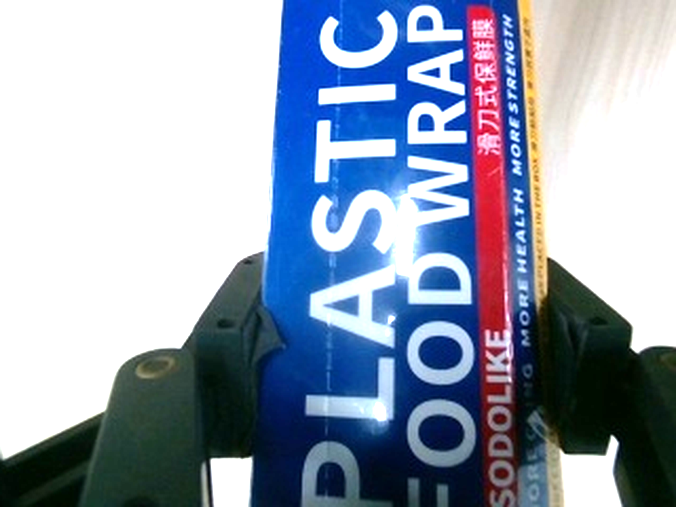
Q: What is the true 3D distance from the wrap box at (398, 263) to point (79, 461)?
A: As the crow flies, the wrap box at (398, 263) to point (79, 461) is 2.2 in.
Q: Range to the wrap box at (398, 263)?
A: The distance between the camera and the wrap box at (398, 263) comes out to 3.1 in.
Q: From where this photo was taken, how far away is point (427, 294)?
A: The camera sees point (427, 294) at a depth of 3.0 in.
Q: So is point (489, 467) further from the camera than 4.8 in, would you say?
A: No.
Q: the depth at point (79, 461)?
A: In camera coordinates, point (79, 461) has a depth of 2.6 in.
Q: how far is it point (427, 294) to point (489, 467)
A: The straight-line distance between point (427, 294) and point (489, 467) is 1.1 in.
